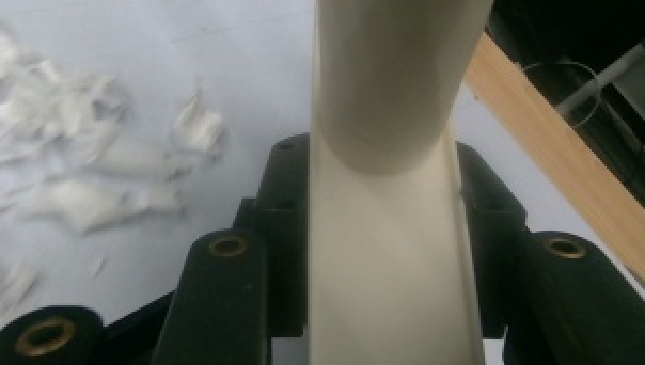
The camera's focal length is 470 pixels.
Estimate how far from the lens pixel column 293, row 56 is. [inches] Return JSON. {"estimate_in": 9.2}
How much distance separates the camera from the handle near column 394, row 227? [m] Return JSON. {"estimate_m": 0.082}
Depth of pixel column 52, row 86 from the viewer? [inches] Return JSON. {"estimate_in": 6.8}
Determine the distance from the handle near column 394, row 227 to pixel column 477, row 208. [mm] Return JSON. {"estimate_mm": 15}
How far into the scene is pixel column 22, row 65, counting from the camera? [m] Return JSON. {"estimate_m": 0.173}
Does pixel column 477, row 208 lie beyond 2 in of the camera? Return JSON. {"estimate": true}
